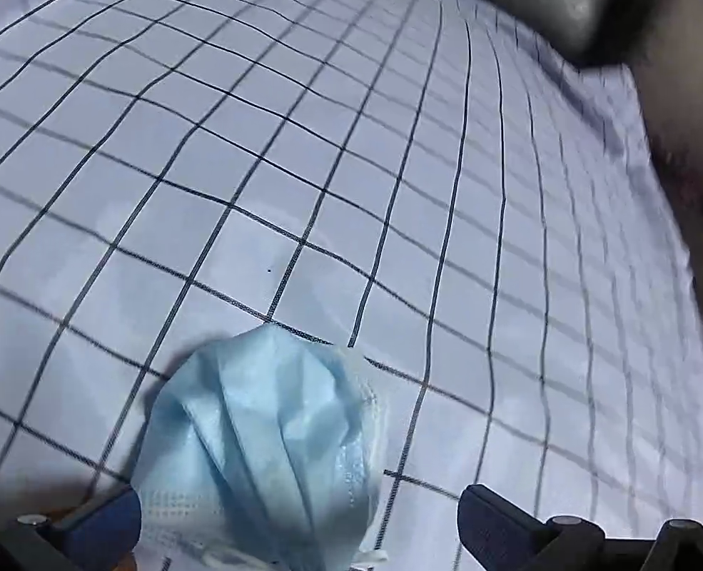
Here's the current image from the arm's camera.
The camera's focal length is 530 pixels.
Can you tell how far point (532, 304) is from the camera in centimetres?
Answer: 28.4 cm, roughly.
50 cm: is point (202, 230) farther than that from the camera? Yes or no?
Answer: no
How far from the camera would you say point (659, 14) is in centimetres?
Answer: About 70.9 cm from the camera.
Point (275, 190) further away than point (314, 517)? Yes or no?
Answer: yes
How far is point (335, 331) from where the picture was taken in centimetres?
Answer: 21.5 cm or so.
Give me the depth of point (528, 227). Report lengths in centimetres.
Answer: The depth is 32.8 cm.
